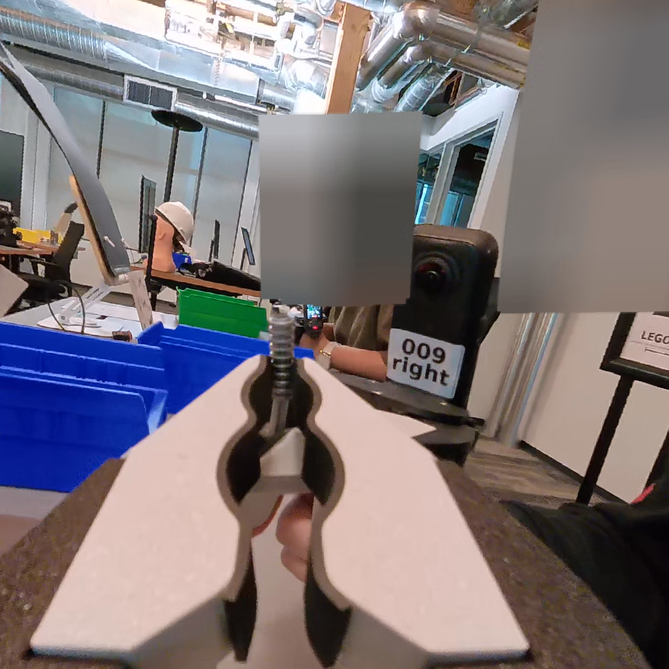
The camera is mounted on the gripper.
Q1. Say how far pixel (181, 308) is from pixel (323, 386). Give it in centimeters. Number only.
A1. 152.9

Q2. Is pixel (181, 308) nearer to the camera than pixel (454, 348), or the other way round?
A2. pixel (454, 348)

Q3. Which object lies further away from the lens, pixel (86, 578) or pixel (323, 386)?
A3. pixel (323, 386)

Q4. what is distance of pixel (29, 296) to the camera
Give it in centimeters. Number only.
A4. 418.0

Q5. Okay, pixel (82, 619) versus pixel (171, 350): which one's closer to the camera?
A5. pixel (82, 619)

